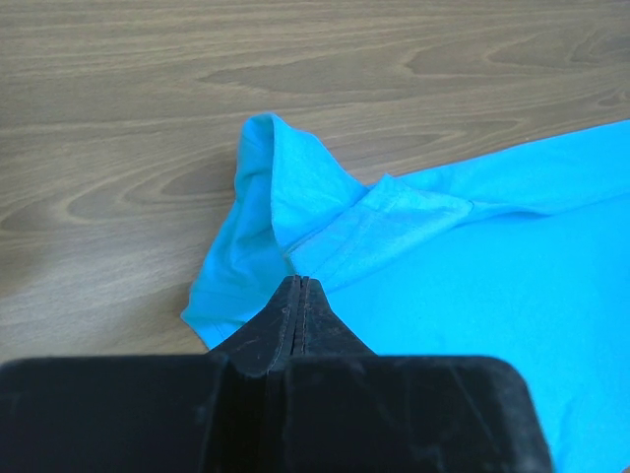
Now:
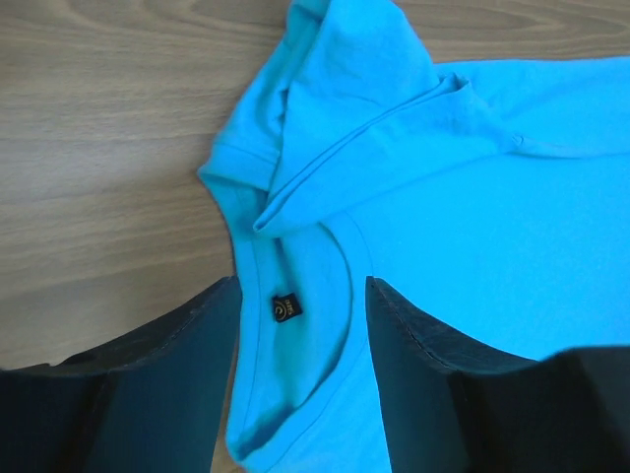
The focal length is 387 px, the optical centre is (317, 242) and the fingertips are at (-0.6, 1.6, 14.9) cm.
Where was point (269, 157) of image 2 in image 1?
[236, 294]
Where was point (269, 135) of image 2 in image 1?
[234, 275]
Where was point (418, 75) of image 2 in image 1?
[349, 191]
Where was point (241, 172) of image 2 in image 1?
[216, 310]
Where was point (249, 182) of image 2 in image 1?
[224, 317]
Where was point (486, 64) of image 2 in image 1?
[407, 176]
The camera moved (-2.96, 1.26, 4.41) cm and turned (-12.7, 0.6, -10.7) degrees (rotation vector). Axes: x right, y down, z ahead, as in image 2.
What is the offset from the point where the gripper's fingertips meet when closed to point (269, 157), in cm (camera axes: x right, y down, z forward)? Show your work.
Same point in image 1: (236, 294)
Lens distortion: small
Corrected for the turn = (236, 294) rotated by (12.7, -0.6, 10.7) degrees = (232, 192)
Parallax in x = 232 − 269 = -37 px
Pixels from centre = 232 − 317 = -85 px
Depth = (focal length × move right − pixels from centre × move ahead) / parallax = (387 × (-2.96) − (-85) × 4.41) / (-37) = (-1145.52 − (-374.85)) / (-37) = -770.67 / (-37) = 20.8 cm
Right of the camera = (x − centre x) × depth / focal length = (269 − 317) × 20.8 / 387 = -2.6 cm
Down from the camera = (y − centre y) × depth / focal length = (157 − 242) × 20.8 / 387 = -4.6 cm
Offset = (right, down, depth) − fingertips = (-2.6, -4.6, 20.8) − (-0.6, 1.6, 14.9) = (-2.0, -6.2, 5.9) cm
Between the fingers? no
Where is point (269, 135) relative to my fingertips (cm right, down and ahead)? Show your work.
Same point in image 1: (234, 275)
Lens distortion: small
Corrected for the turn = (234, 275) rotated by (12.7, -0.6, 10.7) degrees = (232, 173)
Parallax in y = 173 − 135 = 38 px
Pixels from centre = 173 − 242 = -69 px
Depth = (focal length × move down − pixels from centre × move ahead) / parallax = (387 × 1.26 − (-69) × 4.41) / 38 = (487.62 − (-304.29)) / 38 = 791.91 / 38 = 20.8 cm
Right of the camera = (x − centre x) × depth / focal length = (269 − 317) × 20.8 / 387 = -2.6 cm
Down from the camera = (y − centre y) × depth / focal length = (135 − 242) × 20.8 / 387 = -5.8 cm
Offset = (right, down, depth) − fingertips = (-2.6, -5.8, 20.8) − (-0.6, 1.6, 14.9) = (-2.0, -7.4, 5.9) cm
Between the fingers? no
